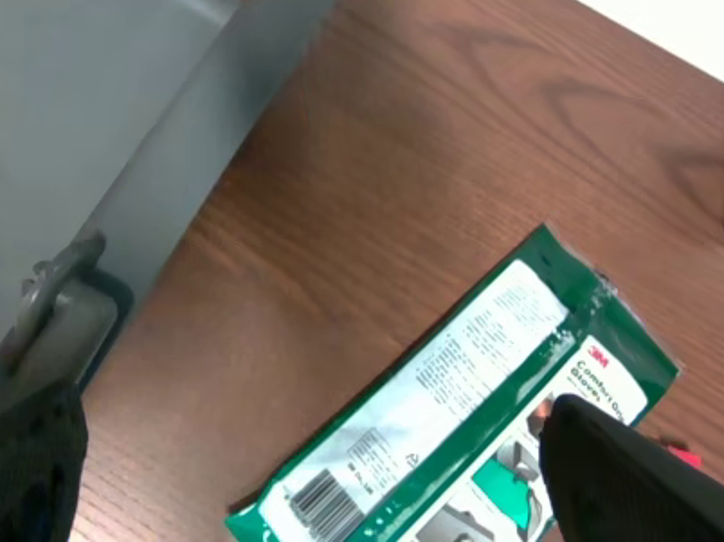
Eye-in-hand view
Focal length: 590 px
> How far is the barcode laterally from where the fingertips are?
Right by 1.1cm
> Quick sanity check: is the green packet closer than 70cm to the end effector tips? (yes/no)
Yes
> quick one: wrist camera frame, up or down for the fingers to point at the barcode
Down
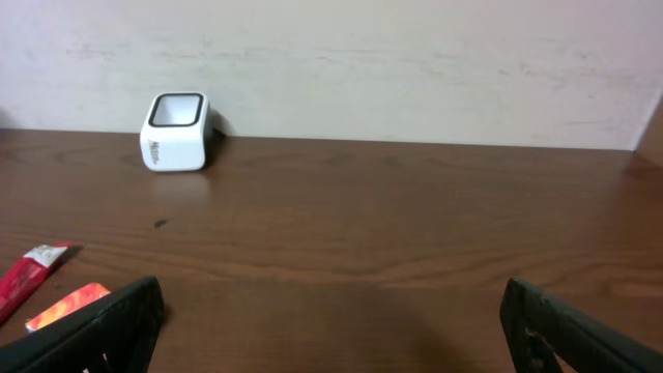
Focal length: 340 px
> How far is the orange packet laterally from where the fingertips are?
Left by 18.9cm
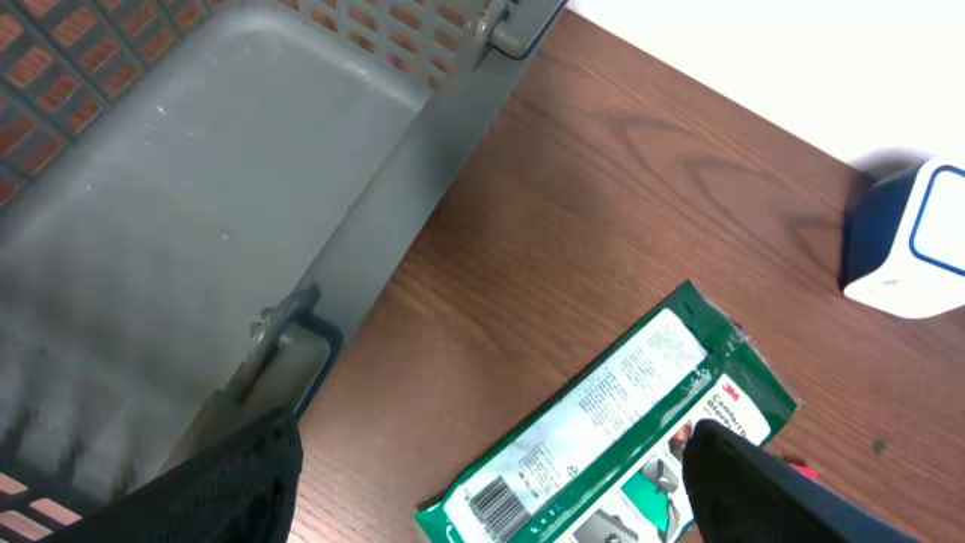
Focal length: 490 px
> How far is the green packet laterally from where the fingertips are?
Right by 6.7cm
